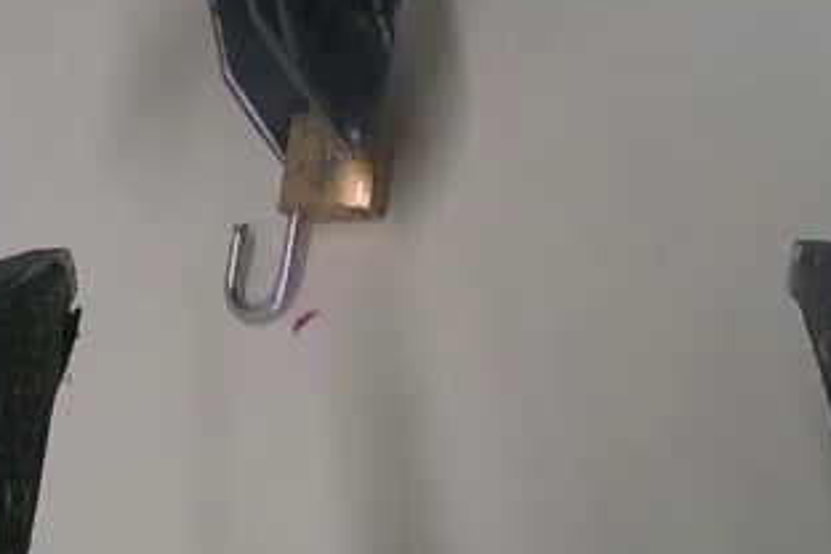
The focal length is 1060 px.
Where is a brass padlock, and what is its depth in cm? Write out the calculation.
Location: (336, 182)
Edges: (287, 165), (390, 180)
Size in the image = √((390 − 287)² + (180 − 165)²) = 104 px
Actual size ≈ 2.2 cm
Depth = focal length × actual size / size in the image = 1060 × 2.2 / 104 = 22.4 cm
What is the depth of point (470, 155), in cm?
21.8
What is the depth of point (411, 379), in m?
0.20
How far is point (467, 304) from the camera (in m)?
0.20
